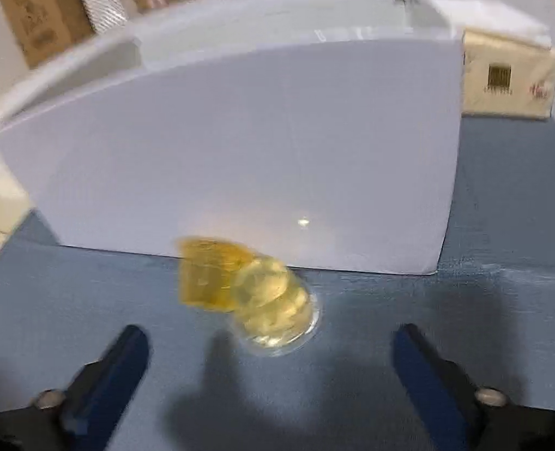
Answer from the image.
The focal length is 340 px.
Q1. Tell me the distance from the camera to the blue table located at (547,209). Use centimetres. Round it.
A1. 17 cm

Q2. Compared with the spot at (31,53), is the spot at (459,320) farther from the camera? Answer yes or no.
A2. no

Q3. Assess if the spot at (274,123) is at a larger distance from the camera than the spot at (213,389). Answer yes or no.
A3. no

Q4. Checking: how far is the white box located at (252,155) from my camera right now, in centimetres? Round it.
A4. 13 cm

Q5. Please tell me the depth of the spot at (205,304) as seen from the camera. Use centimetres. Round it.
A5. 16 cm

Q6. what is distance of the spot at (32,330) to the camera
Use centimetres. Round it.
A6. 19 cm

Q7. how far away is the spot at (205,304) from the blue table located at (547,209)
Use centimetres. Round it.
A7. 22 cm

